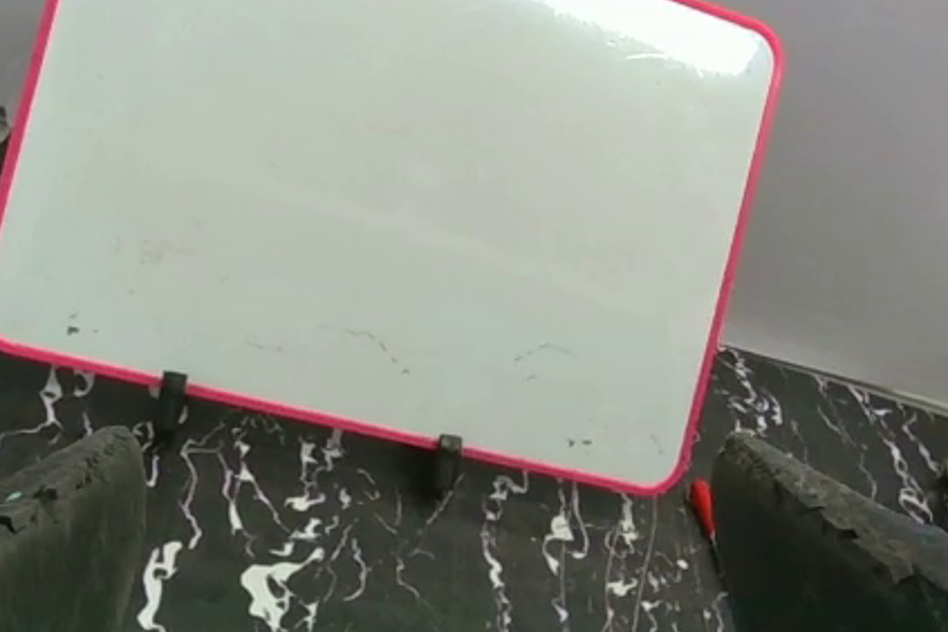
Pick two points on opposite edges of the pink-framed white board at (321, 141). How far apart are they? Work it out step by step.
Actual span ≈ 41.3 cm
Edge pixels: (31, 67), (739, 248)
Span in the image = sqrt((739 - 31)^2 + (248 - 67)^2) = 731 px
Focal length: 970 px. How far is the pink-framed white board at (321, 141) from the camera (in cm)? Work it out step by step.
Distance from the camera = focal length * actual span / span in the image = 970 * 41.3 / 731 = 54.8 cm
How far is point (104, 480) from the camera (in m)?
0.132
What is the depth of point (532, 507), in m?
0.588
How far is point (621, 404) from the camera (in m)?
0.583
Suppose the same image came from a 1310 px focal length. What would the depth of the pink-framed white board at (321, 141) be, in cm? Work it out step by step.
Distance from the camera = focal length * actual span / span in the image = 1310 * 41.3 / 731 = 74.0 cm
